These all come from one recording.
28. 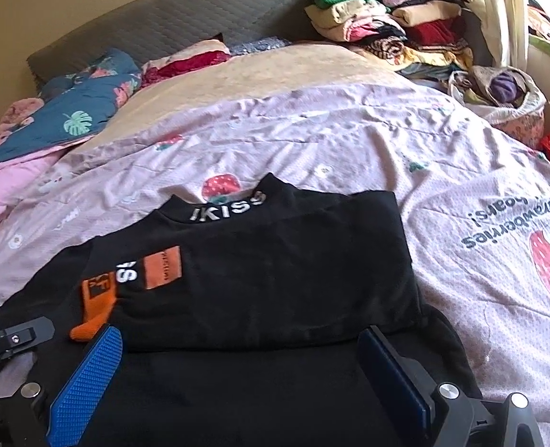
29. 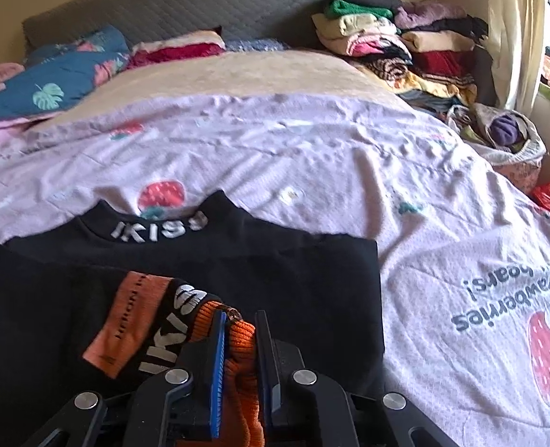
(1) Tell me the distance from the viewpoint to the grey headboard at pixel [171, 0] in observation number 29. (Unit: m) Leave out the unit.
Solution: 1.373
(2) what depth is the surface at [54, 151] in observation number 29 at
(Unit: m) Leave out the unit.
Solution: 0.418
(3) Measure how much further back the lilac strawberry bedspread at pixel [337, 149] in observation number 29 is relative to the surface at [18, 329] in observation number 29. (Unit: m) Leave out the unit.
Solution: 0.273
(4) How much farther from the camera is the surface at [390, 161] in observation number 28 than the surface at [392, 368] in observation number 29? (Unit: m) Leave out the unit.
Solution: 0.218
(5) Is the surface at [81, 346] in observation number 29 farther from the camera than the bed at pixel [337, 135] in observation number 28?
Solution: no
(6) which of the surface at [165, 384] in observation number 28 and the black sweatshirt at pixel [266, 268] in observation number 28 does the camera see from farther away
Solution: black sweatshirt at pixel [266, 268] in observation number 28
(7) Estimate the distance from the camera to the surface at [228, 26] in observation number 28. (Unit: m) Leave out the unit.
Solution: 1.585
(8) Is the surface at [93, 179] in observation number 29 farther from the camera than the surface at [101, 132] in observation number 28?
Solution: no
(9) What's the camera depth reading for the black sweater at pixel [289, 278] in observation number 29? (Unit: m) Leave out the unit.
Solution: 0.217
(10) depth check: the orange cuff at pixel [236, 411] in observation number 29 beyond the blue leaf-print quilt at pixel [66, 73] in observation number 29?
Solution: no
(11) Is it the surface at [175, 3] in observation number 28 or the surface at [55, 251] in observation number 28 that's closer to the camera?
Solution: surface at [55, 251] in observation number 28
